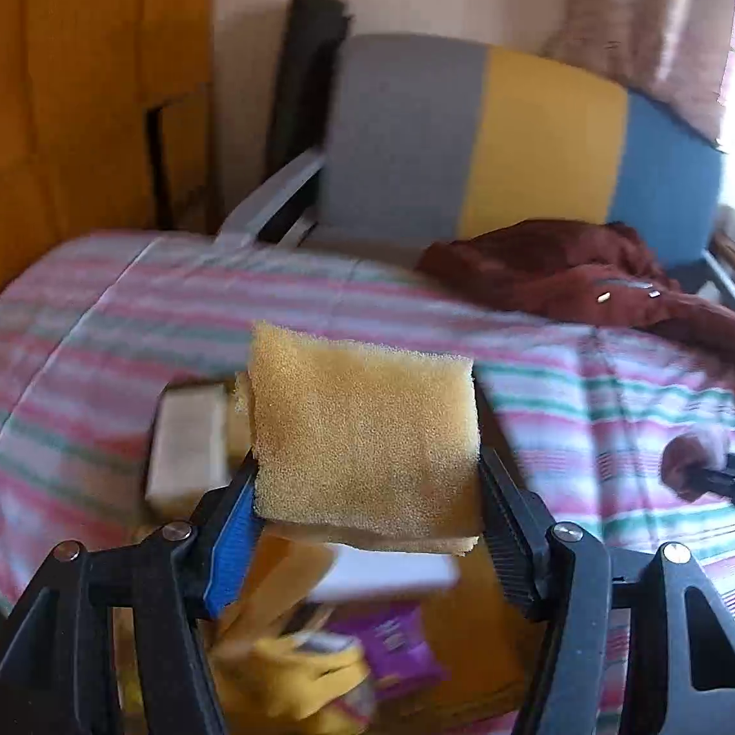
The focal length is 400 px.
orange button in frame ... No
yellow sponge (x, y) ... (363, 445)
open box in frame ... Yes
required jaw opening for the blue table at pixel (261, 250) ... Not in view
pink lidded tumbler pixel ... Not in this picture
